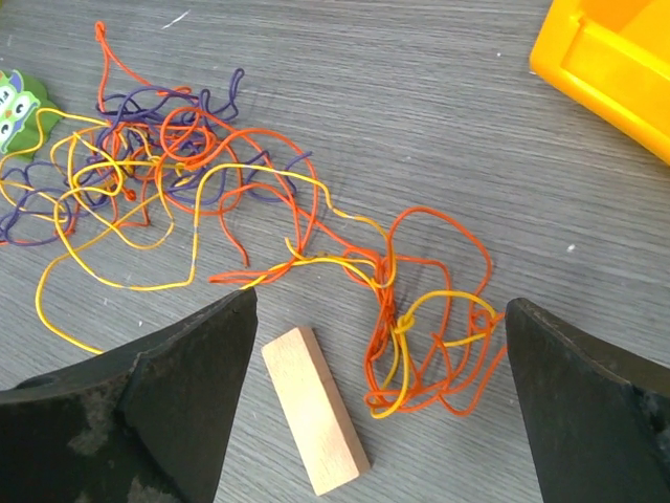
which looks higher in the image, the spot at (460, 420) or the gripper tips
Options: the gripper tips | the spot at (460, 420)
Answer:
the gripper tips
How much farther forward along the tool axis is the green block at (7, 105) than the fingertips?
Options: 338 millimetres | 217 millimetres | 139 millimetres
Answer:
217 millimetres
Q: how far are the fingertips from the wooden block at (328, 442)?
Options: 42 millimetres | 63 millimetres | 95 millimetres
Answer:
95 millimetres
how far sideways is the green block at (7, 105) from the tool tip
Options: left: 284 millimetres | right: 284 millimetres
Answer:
left: 284 millimetres
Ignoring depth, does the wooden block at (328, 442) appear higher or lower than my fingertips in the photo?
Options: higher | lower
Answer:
lower
